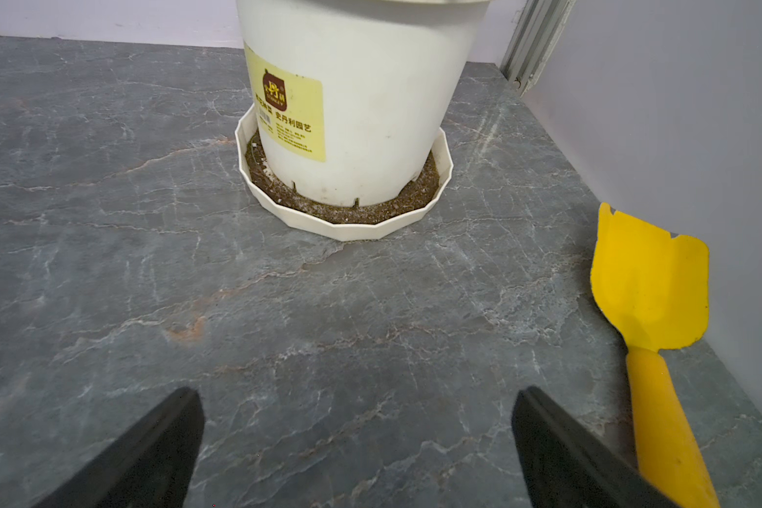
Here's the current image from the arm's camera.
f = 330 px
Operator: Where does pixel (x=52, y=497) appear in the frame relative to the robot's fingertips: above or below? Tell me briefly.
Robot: In the frame, pixel (x=52, y=497) is below the robot's fingertips.
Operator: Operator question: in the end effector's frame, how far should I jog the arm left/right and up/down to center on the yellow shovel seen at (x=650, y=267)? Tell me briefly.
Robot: The gripper should go 19.7 centimeters right and 3.6 centimeters down.
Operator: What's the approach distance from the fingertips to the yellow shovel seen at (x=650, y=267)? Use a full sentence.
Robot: To be level with the yellow shovel seen at (x=650, y=267), the gripper must still advance 12.3 centimeters.
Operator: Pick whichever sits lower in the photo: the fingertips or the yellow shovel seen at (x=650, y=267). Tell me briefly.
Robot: The fingertips are lower in the photo.
